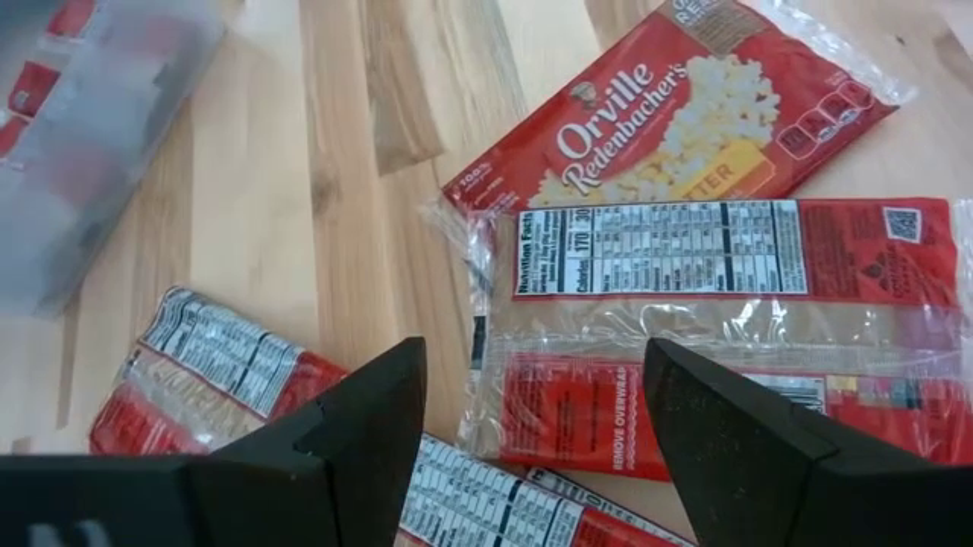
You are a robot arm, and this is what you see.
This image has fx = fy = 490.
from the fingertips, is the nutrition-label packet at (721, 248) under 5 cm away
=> no
